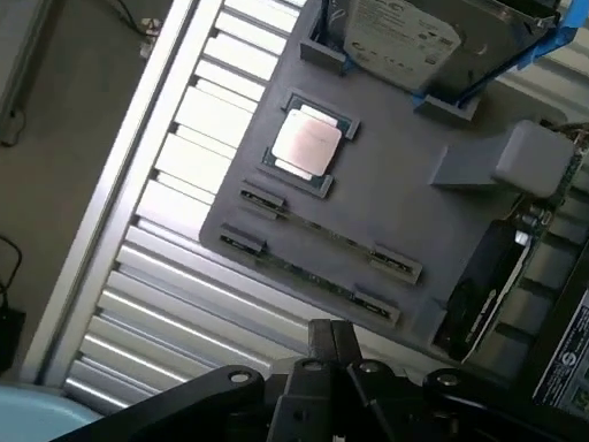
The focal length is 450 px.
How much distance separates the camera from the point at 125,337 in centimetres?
36.7

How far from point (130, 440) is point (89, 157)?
1261 millimetres

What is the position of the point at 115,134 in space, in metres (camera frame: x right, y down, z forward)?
(-0.480, -0.234, 1.202)

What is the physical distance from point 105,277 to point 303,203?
171 millimetres

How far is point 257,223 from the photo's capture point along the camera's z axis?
1.136 feet

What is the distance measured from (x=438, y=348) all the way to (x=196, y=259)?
190mm

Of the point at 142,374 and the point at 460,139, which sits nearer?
the point at 460,139

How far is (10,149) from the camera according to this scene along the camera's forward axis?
1.22 m

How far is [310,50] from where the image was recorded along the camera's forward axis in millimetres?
306

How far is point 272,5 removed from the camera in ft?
1.14

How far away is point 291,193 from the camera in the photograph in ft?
1.12

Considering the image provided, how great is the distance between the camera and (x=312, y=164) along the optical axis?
1.074 feet

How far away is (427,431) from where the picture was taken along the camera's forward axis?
8.1cm

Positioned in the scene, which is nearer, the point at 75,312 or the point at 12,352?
the point at 75,312

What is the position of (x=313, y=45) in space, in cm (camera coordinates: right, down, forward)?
(1.3, -11.7, 29.8)

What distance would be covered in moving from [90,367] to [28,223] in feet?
3.42

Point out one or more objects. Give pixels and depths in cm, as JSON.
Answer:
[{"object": "square processor", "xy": [305, 142], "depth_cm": 32.6}, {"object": "hard drive", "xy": [421, 23], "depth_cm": 22.5}, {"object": "grey holder block", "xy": [471, 165], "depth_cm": 26.6}, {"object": "ram", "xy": [310, 274], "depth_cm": 34.7}]

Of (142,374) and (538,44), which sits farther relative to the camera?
(142,374)
